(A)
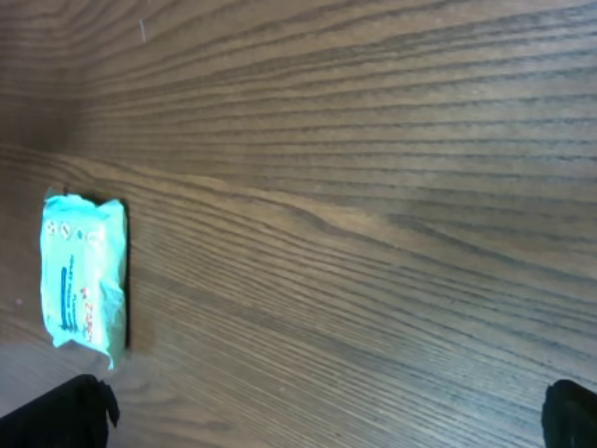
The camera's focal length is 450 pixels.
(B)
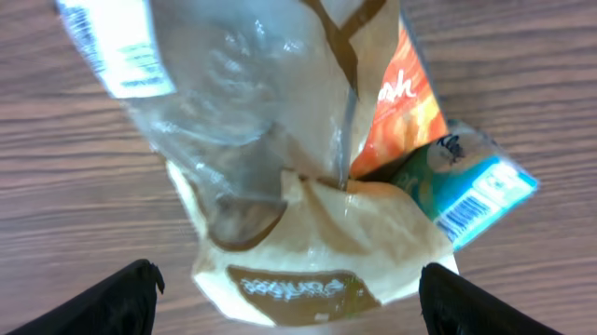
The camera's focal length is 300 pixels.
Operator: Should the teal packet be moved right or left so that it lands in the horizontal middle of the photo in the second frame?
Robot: left
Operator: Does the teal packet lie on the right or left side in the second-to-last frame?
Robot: left
